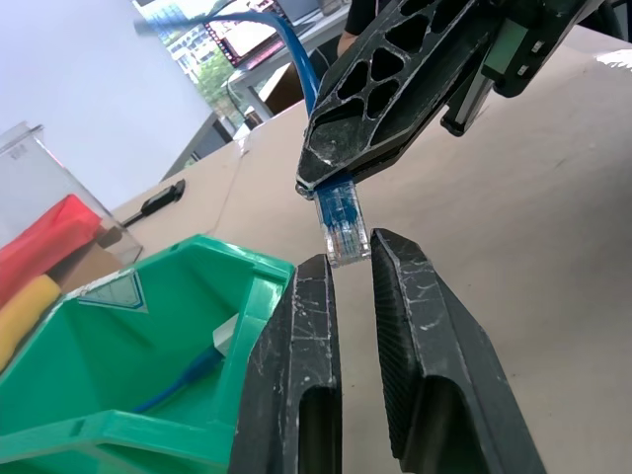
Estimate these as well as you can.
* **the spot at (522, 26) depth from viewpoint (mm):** 103
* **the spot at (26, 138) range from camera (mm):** 416
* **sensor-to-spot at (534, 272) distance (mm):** 173
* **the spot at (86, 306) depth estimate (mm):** 236
